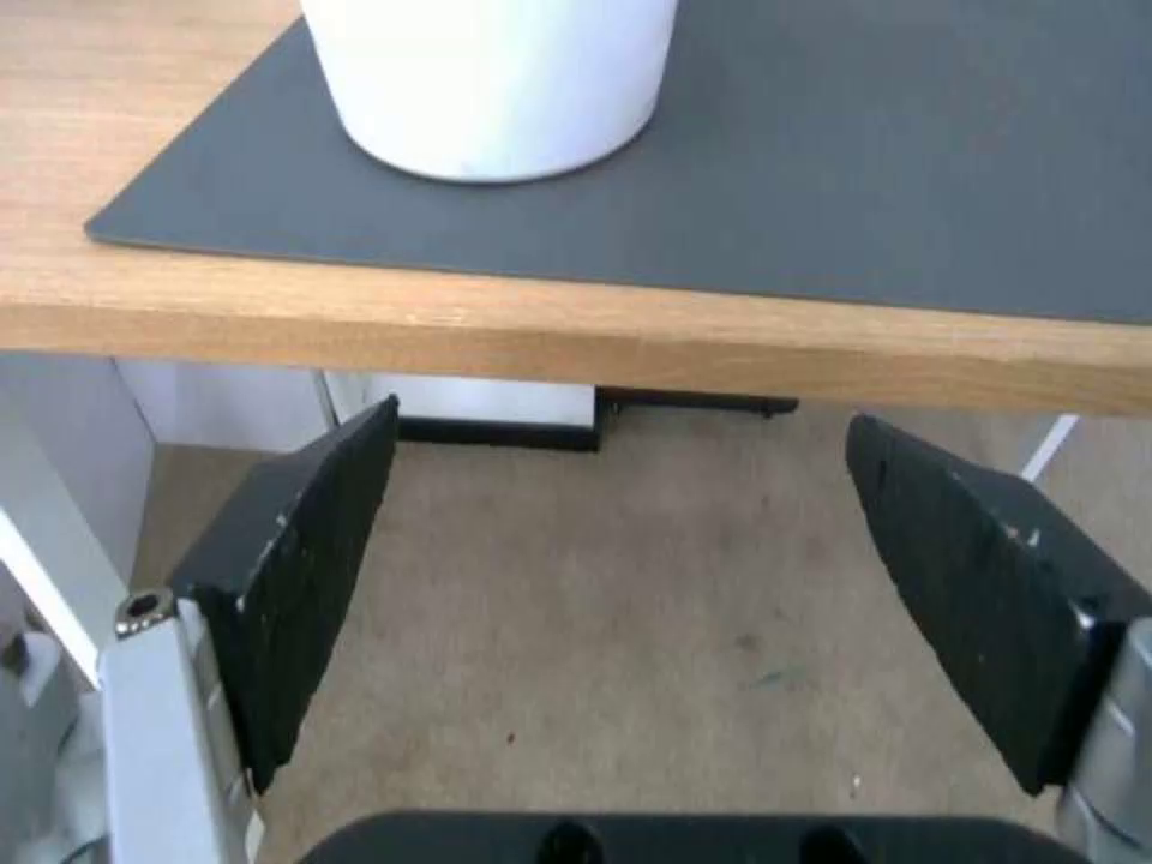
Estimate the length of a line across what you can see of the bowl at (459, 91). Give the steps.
Real span ≈ 17.7 cm
Edge pixels: (329, 91), (658, 91)
Apparent span = 658 - 329 = 329 px
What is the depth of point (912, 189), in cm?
30.7
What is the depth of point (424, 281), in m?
0.27
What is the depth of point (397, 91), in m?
0.28
